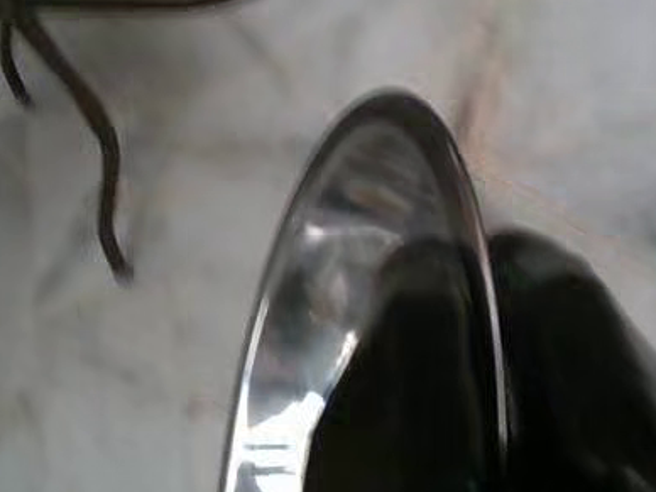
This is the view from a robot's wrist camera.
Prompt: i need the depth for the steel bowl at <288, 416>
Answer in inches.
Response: Approximately 8.5in.

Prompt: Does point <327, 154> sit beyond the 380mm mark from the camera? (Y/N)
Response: N.

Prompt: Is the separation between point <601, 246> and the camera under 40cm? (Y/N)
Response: N.

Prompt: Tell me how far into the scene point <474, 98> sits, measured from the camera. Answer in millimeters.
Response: Approximately 782mm.

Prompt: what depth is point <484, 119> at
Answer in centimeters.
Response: Approximately 76.9cm.

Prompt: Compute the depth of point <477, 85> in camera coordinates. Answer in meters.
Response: Approximately 0.783m.

